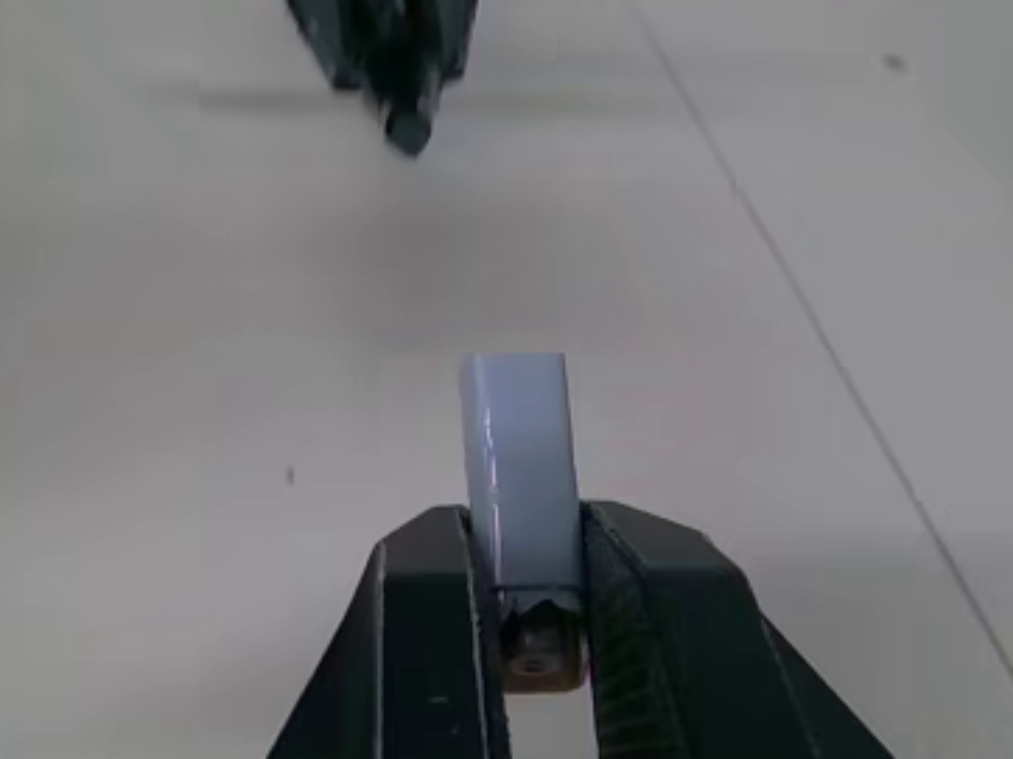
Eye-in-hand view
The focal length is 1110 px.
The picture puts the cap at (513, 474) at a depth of 9.6 cm.
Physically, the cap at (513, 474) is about 3.1 cm in length.
